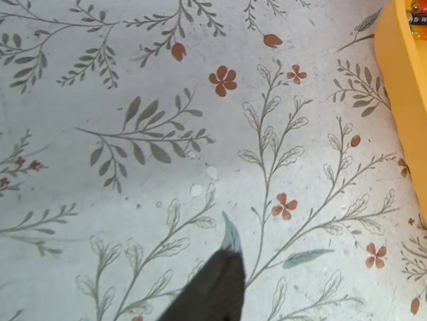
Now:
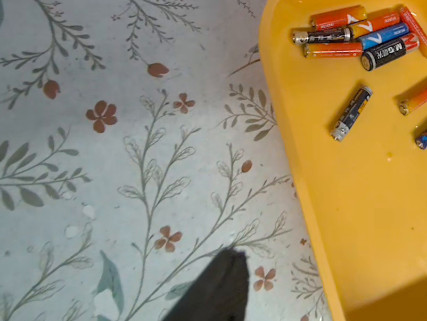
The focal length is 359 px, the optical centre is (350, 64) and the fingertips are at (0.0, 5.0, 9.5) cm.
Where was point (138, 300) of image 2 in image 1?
[258, 266]
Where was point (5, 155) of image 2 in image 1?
[137, 110]
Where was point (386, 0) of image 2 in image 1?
out of view
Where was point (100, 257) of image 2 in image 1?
[222, 219]
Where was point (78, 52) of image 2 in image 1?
[202, 18]
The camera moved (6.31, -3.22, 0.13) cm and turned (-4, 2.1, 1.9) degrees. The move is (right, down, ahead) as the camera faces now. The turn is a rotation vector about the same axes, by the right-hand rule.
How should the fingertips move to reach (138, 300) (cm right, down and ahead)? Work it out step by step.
In image 1: (258, 266)
Lens distortion: small
Without the rotation = (258, 266) rotated by (4, -2.1, -1.9) degrees = (254, 239)
Parallax in x = 254 − 138 = 116 px
Pixels from centre = 254 − 350 = -96 px
Depth = (focal length × move right − pixels from centre × move ahead) / parallax = (359 × 6.31 − (-96) × 0.13) / 116 = (2265.29 − (-12.48)) / 116 = 2277.77 / 116 = 19.6 cm
Right of the camera ≈ -11.5 cm
Down from the camera ≈ 12.1 cm
From the fingertips = (right, down, depth) − fingertips = (-11.5, 12.1, 19.6) − (0.0, 5.0, 9.5) = (-11.5, 7.1, 10.1) cm
Between the fingers? no
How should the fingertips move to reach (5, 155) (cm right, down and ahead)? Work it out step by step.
In image 1: (137, 110)
Lens distortion: small
Without the rotation = (137, 110) rotated by (4, -2.1, -1.9) degrees = (122, 93)
Parallax in x = 122 − 5 = 117 px
Pixels from centre = 122 − 350 = -228 px
Depth = (focal length × move right − pixels from centre × move ahead) / parallax = (359 × 6.31 − (-228) × 0.13) / 117 = (2265.29 − (-29.64)) / 117 = 2294.93 / 117 = 19.6 cm
Right of the camera ≈ -18.9 cm
Down from the camera ≈ 4.7 cm
From the fingertips = (right, down, depth) − fingertips = (-18.9, 4.7, 19.6) − (0.0, 5.0, 9.5) = (-18.9, -0.3, 10.1) cm
Between the fingers? no
